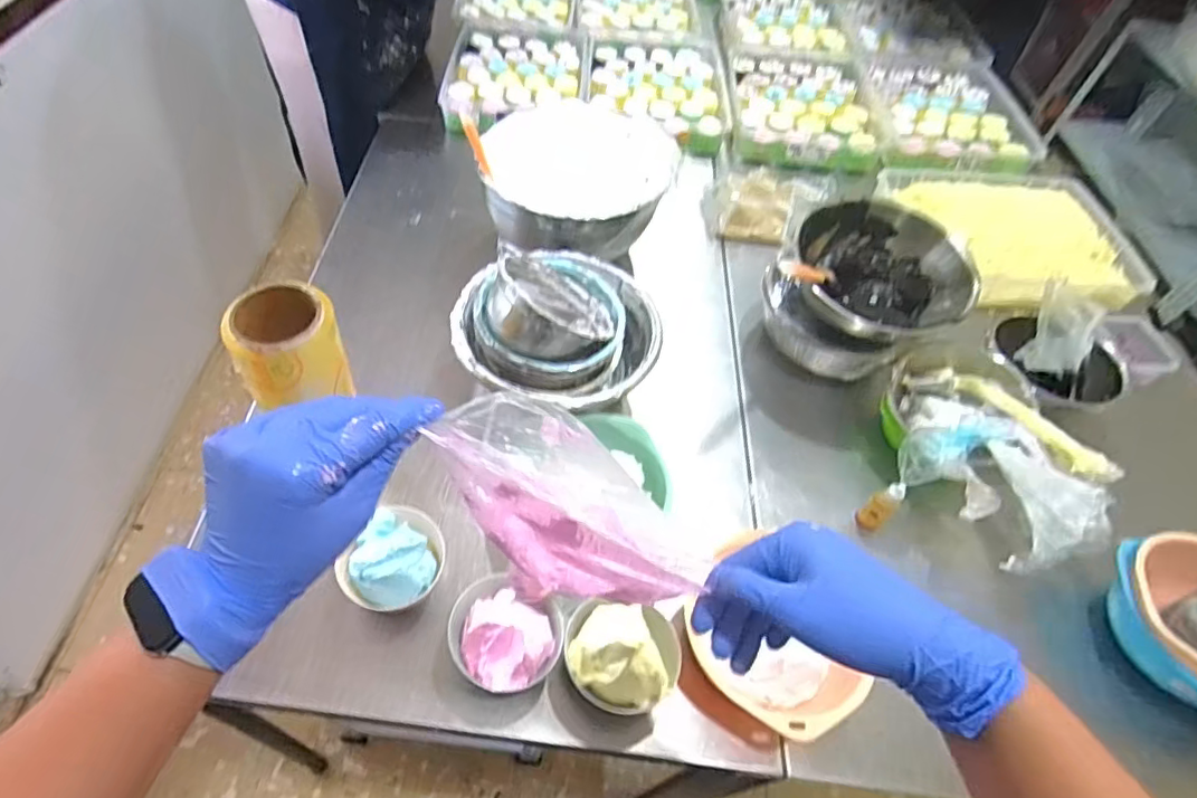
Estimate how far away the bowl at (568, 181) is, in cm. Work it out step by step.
Endpoints: (481, 180), (675, 180)
Actual size ≈ 30.3 cm
Size in the image = 675 − 481 = 194 px
Focal length ≈ 630 px
Depth = focal length × actual size ÷ size in the image = 630 × 30.3 ÷ 194 = 98.4 cm
